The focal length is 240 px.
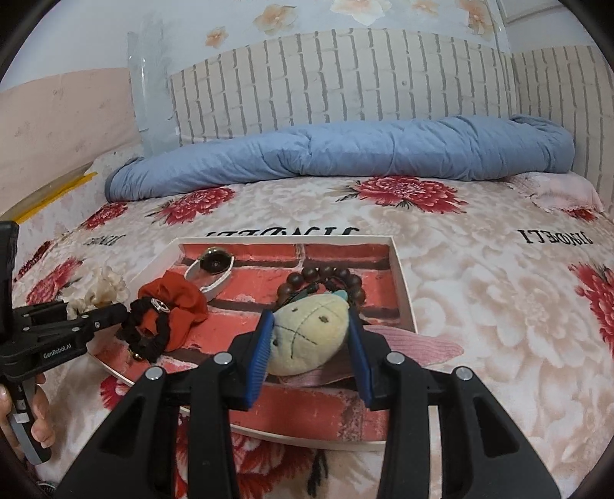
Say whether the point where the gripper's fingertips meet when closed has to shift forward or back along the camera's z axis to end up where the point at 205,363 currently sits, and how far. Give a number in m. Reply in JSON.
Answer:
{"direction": "back", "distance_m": 0.058}

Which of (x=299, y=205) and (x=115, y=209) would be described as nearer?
(x=299, y=205)

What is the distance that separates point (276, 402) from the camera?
6.10 inches

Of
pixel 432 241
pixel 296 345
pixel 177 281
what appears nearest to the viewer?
pixel 296 345

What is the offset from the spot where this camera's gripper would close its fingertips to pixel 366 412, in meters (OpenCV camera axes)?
(0.042, 0.081, 0.011)

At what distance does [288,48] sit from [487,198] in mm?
1008

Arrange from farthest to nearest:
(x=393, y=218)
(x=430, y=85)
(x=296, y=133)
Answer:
(x=430, y=85), (x=296, y=133), (x=393, y=218)

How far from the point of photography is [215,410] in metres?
0.051

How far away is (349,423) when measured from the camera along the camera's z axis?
0.441 ft

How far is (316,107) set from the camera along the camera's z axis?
0.928 meters

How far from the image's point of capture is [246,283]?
11.23 inches

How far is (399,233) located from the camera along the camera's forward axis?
33.8 centimetres

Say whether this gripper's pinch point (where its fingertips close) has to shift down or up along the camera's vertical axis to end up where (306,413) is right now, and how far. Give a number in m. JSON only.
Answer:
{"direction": "down", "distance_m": 0.083}

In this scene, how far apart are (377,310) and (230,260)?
18.7 cm

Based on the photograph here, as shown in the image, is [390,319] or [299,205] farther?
[299,205]

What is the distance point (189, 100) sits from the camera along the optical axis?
95.7 centimetres

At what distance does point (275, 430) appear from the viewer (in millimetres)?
134

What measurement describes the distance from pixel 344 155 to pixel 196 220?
0.427 metres

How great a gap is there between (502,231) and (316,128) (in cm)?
63.6

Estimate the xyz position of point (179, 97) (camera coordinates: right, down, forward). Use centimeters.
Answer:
(-70.6, -84.7, 94.7)

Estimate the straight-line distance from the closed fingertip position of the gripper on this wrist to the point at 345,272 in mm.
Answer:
136

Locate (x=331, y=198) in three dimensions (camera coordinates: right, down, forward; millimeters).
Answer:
(51, -116, 506)

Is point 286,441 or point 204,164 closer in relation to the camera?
point 286,441

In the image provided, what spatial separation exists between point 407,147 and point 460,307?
524 mm

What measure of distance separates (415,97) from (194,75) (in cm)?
110.2

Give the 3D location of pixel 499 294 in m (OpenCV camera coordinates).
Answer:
(0.219, 0.048, 0.201)

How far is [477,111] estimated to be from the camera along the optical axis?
759 millimetres
